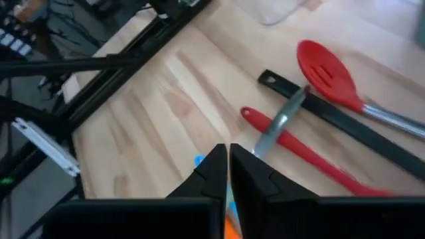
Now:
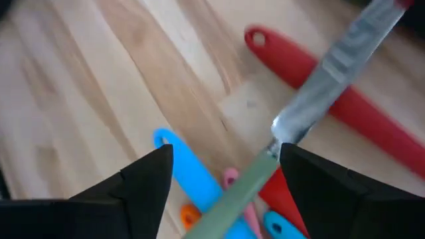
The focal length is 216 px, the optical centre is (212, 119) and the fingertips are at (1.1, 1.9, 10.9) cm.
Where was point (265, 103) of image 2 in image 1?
[251, 142]
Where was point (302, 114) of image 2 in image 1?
[264, 143]
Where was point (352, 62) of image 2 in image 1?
[285, 119]
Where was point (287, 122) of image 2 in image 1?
[260, 147]
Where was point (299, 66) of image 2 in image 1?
[265, 123]
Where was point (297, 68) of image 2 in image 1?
[264, 124]
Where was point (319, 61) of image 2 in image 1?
[273, 120]
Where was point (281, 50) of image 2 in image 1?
[256, 116]
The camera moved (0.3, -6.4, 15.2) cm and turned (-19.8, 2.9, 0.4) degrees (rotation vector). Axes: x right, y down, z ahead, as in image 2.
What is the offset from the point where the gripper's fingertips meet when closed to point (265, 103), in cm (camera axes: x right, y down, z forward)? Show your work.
Same point in image 1: (251, 142)
Lens distortion: small
With the camera's turn undone = (251, 142) rotated by (19.8, -2.9, -0.4) degrees = (240, 66)
Shift in y = 66 - 103 = -37 px
Pixels from centre = 66 - 119 = -53 px
Depth = (focal length × move down - pixels from centre × move ahead) / shift = (216 × (-6.4) - (-53) × 15.2) / (-37) = (-1382.4 - (-805.6)) / (-37) = -576.8 / (-37) = 15.6 cm
Right of the camera = (x - centre x) × depth / focal length = (265 - 212) × 15.6 / 216 = 3.8 cm
Down from the camera = (y - centre y) × depth / focal length = (103 - 119) × 15.6 / 216 = -1.2 cm
Offset = (right, down, depth) - fingertips = (3.8, -1.2, 15.6) - (1.1, 1.9, 10.9) = (2.7, -3.1, 4.7) cm
Between the fingers? no
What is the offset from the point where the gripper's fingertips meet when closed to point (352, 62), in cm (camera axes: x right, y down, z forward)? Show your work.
Same point in image 1: (285, 119)
Lens distortion: small
With the camera's turn undone = (285, 119) rotated by (19.8, -2.9, -0.4) degrees = (277, 41)
Shift in x = 277 - 352 = -75 px
Pixels from centre = 277 - 212 = 65 px
Depth = (focal length × move right - pixels from centre × move ahead) / shift = (216 × 0.3 - 65 × 15.2) / (-75) = (64.8 - 988) / (-75) = -923.2 / (-75) = 12.3 cm
Right of the camera = (x - centre x) × depth / focal length = (352 - 212) × 12.3 / 216 = 8.0 cm
Down from the camera = (y - centre y) × depth / focal length = (62 - 119) × 12.3 / 216 = -3.2 cm
Offset = (right, down, depth) - fingertips = (8.0, -3.2, 12.3) - (1.1, 1.9, 10.9) = (6.9, -5.1, 1.4) cm
Between the fingers? no
